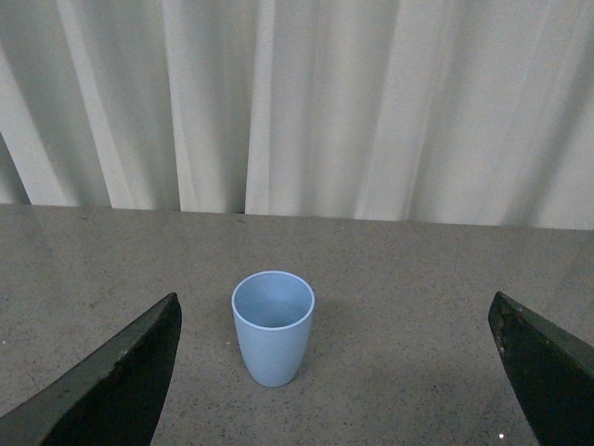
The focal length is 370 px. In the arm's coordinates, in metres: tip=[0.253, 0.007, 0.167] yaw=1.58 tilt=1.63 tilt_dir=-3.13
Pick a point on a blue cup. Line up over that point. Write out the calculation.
Blue cup: pixel (273, 302)
Going straight down, the gripper lands: below the picture
Error right in the picture ≈ -0.029 m
Error up in the picture ≈ 0.241 m
Picture right, in the arm's axes = (cos(yaw), sin(yaw)) = (cos(1.58), sin(1.58)) = (-0.009, 1.000)
Picture up, in the arm's axes = (-sin(yaw), cos(yaw)) = (-1.000, -0.009)
Move = error right × picture right + error up × picture up = -0.029 × (-0.009, 1.000) + 0.241 × (-1.000, -0.009) = (-0.241, -0.031) m
Target = tip + move = (0.253, 0.007) + (-0.241, -0.031) = (0.012, -0.024) m
Distance to move = √((-0.241)² + (-0.031)²) = 0.243 m
Lined up already (within 0.02 m)? 0.243 ≥ 0.02, so no
